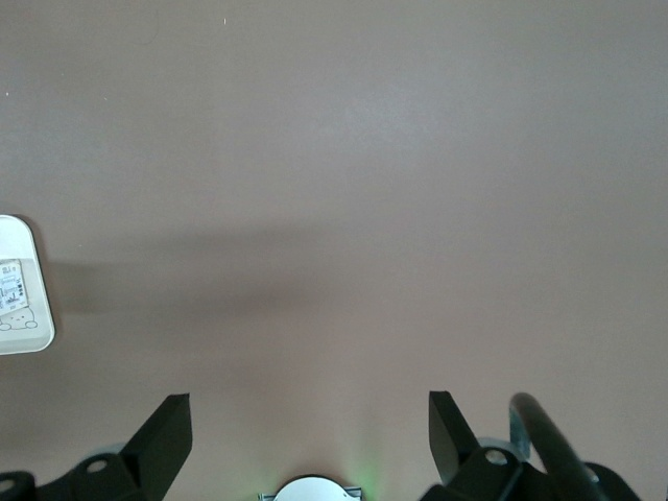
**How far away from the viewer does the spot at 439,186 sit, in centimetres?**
About 62 centimetres.

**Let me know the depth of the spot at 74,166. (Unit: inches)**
About 23 inches.

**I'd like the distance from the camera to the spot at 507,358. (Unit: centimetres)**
About 69 centimetres.

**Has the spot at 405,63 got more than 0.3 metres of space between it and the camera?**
Yes.

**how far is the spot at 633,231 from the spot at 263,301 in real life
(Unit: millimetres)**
About 612 millimetres.

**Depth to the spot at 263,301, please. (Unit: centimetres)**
About 65 centimetres.

